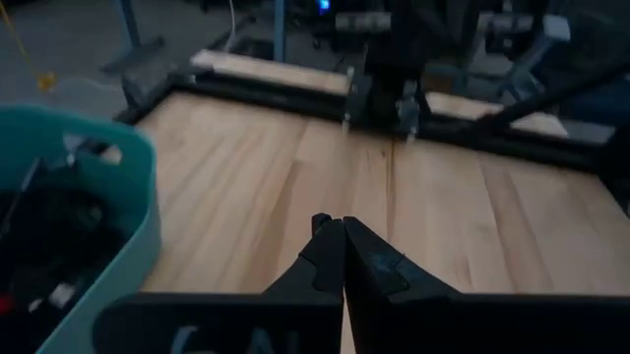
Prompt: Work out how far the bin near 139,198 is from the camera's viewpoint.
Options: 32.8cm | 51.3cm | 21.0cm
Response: 32.8cm

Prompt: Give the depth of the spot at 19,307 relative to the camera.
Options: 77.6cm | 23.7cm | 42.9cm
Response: 23.7cm

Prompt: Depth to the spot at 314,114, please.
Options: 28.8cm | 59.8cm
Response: 59.8cm

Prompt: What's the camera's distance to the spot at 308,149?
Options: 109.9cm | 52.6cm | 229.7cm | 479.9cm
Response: 52.6cm

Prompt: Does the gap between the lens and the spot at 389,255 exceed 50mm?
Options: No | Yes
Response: Yes

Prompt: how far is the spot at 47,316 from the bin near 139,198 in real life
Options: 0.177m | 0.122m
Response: 0.122m

